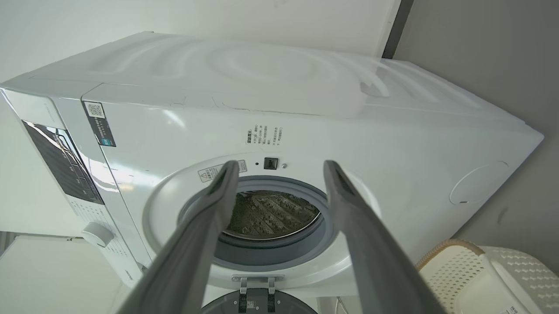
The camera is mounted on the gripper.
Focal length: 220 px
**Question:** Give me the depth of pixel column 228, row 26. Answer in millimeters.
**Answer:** 730 millimeters

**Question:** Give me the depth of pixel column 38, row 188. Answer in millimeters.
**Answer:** 987 millimeters

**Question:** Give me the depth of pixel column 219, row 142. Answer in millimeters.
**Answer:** 298 millimeters

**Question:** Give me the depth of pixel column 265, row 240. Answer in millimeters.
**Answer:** 631 millimeters

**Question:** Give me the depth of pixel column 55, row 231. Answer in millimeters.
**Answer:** 1187 millimeters

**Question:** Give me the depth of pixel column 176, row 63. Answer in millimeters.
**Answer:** 403 millimeters

